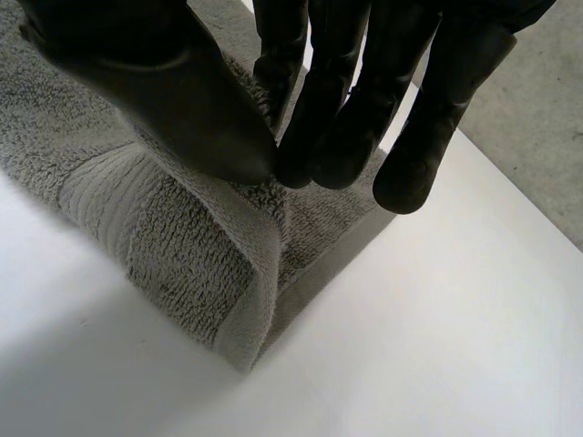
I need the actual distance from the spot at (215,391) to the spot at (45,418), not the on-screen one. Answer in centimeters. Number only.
6.2

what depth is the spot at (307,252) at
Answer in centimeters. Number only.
23.4

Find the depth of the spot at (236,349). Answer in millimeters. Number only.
163

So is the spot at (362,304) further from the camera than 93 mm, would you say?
yes

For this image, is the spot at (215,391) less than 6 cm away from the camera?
no

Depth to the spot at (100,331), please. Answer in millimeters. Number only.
146

